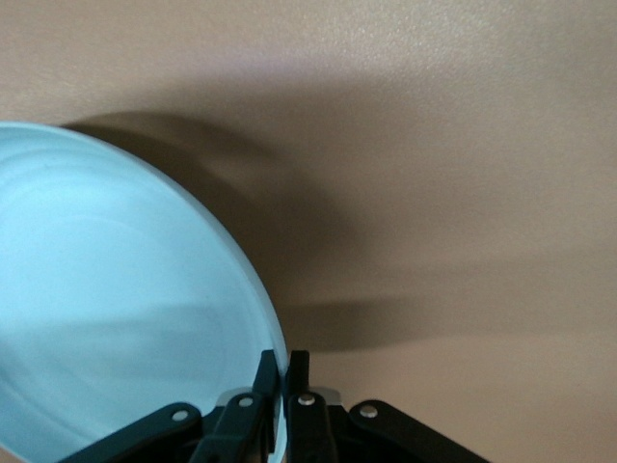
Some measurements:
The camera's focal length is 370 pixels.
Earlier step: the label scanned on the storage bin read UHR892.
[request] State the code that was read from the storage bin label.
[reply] UHR892
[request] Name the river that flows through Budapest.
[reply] the Danube
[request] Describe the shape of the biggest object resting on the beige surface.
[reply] round
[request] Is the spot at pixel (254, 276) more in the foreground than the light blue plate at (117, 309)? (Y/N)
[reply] Y
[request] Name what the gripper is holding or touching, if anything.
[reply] the rim of the light blue plate
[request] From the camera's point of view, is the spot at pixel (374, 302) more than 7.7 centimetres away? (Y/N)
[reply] Y
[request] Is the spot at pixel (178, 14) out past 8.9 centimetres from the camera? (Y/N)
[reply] Y
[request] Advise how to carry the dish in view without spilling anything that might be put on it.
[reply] Grip it firmly by the rim and keep it level while moving slowly.
